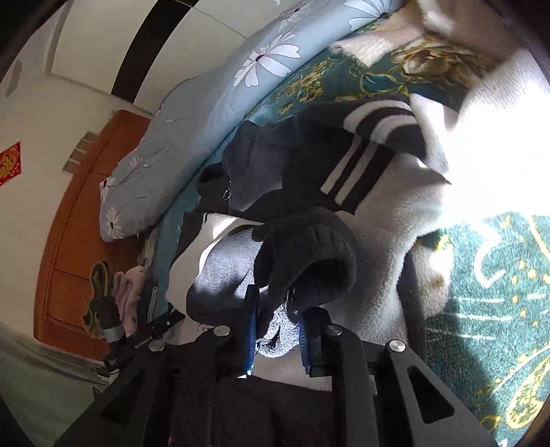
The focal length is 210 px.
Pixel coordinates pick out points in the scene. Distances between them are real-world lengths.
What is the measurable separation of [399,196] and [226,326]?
112 millimetres

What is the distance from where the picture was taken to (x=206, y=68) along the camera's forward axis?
1203 mm

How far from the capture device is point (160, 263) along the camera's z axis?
586mm

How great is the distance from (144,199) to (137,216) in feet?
0.26

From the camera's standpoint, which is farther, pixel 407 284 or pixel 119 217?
pixel 119 217

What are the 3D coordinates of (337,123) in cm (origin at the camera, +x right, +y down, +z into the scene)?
(4.3, -7.6, 12.4)

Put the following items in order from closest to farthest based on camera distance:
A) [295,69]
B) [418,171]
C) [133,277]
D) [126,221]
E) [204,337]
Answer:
[204,337] < [418,171] < [295,69] < [133,277] < [126,221]

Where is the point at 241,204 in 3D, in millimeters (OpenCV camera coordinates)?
(-40, -40, 263)

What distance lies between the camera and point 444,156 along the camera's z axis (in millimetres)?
70

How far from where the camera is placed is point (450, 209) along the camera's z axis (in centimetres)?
8.1

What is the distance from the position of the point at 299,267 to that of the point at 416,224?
6.6 centimetres

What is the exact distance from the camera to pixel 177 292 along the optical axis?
0.29 m

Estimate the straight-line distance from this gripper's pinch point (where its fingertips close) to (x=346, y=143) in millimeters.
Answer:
137

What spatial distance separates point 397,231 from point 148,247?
94.6cm

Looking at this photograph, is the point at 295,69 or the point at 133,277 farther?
the point at 133,277

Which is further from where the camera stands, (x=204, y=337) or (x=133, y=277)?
(x=133, y=277)

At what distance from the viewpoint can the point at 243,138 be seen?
0.897 feet

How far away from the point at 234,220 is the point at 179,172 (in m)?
0.42

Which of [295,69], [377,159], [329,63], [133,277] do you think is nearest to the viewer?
[377,159]

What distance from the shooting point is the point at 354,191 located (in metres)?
0.14

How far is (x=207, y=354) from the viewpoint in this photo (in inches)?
2.57

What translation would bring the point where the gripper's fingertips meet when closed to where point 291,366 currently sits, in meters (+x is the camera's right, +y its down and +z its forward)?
(0.012, 0.062, 0.008)

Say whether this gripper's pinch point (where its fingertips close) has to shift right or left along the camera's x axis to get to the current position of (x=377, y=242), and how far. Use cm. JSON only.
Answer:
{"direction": "right", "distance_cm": 5.5}

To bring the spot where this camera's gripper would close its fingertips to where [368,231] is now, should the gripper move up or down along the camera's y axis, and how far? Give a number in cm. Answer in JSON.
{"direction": "up", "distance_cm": 3.9}

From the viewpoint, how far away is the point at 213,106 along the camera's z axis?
18.16 inches

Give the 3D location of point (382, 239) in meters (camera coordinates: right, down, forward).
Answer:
(0.059, 0.002, 0.104)

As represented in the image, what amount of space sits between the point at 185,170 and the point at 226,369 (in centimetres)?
58.4
